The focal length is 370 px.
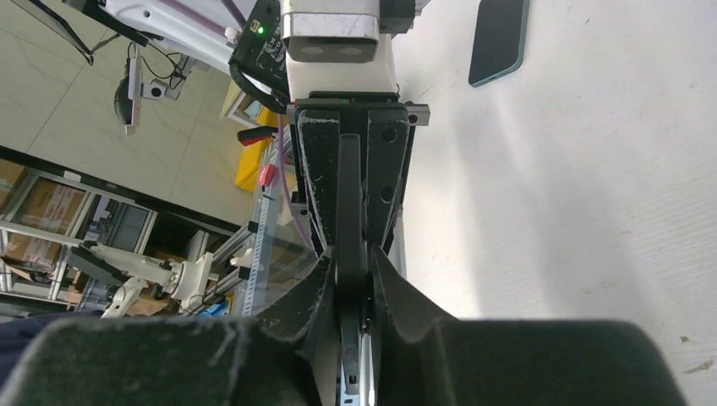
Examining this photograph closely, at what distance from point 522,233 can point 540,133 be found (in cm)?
10.4

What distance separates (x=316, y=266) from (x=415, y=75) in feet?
1.757

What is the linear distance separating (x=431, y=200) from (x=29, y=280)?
2.906 meters

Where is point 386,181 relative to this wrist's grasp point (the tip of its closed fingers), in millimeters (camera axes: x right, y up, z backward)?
(17, 32, -53)

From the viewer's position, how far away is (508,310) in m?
0.323

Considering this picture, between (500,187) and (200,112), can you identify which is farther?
(200,112)

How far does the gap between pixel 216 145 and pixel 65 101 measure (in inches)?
37.72

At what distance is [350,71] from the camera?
0.189 meters

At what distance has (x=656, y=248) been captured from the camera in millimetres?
253

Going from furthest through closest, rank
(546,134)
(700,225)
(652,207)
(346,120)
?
(546,134) > (652,207) > (700,225) > (346,120)

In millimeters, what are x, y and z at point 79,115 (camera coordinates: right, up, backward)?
(-1833, 596, -2372)

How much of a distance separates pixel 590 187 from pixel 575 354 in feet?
1.065

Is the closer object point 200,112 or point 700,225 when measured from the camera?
point 700,225

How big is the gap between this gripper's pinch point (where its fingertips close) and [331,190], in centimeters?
6.1

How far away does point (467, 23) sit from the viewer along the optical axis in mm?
523

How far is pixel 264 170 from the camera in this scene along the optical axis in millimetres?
977

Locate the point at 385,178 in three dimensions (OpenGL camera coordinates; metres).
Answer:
(0.015, 0.015, -0.201)

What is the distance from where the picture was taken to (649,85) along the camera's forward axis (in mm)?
295

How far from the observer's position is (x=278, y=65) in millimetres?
251

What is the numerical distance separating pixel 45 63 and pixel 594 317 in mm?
3203

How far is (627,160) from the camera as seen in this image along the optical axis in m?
0.288

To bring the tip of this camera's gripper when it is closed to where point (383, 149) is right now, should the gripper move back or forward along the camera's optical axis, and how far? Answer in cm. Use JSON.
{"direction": "forward", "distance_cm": 4.5}

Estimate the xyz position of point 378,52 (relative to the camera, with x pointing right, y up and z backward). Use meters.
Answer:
(0.010, 0.077, -0.183)

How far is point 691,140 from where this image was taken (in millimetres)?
260

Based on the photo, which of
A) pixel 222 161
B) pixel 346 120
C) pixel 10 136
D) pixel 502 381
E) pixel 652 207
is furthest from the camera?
pixel 222 161

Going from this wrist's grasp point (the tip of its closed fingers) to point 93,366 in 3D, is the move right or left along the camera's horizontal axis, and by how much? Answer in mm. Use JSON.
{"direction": "left", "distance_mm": 22}
